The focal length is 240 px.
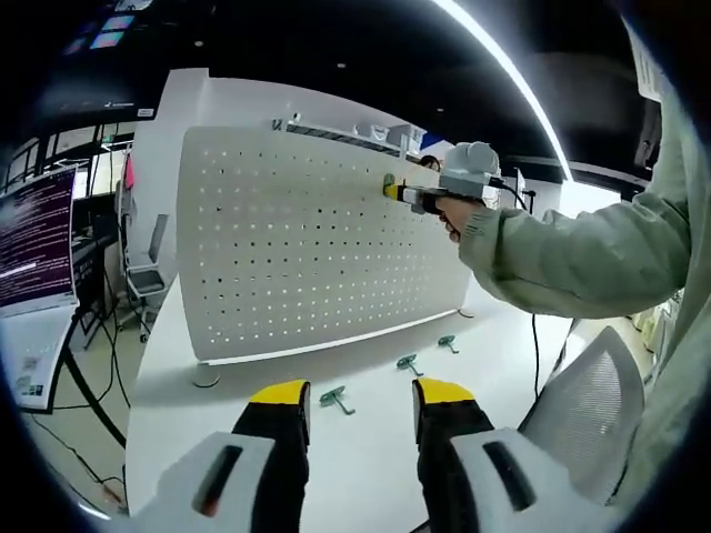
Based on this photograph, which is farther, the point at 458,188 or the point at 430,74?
the point at 430,74

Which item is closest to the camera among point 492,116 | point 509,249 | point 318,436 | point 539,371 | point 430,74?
point 509,249

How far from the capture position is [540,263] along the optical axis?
0.626ft

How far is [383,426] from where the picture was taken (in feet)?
0.88

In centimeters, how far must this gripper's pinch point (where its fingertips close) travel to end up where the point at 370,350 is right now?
34.3

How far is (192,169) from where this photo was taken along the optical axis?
0.765 feet

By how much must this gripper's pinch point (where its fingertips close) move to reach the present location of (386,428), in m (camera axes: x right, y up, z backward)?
(0.039, -0.162, -0.142)

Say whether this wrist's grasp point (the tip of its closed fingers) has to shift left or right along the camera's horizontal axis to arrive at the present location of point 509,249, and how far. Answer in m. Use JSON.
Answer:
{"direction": "right", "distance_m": 0.167}

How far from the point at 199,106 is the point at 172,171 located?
814 mm

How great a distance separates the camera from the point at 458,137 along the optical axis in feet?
12.01

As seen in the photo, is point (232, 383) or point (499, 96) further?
point (499, 96)

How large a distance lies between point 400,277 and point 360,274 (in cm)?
10.4

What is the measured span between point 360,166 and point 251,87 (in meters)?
2.87

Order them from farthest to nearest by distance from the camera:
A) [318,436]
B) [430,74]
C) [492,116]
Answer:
[492,116]
[430,74]
[318,436]

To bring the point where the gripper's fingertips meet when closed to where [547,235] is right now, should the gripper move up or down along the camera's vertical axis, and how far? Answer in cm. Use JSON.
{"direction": "up", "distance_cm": 8.7}

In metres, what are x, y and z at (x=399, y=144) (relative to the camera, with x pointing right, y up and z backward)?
(0.532, 1.677, -2.778)

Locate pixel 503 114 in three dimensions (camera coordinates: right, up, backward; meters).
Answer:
(2.231, 2.413, -2.514)

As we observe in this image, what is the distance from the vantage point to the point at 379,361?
416 millimetres

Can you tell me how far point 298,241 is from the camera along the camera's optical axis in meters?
0.35

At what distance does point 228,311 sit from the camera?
31.9 cm

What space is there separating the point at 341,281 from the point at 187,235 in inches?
10.55

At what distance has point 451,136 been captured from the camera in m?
3.66

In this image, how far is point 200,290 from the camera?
286mm

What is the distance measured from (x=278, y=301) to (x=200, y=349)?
161 millimetres

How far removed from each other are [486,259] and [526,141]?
486.0cm

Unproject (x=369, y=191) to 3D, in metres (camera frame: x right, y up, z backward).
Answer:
(0.017, 0.138, -0.392)

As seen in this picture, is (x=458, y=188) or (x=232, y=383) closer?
(x=458, y=188)
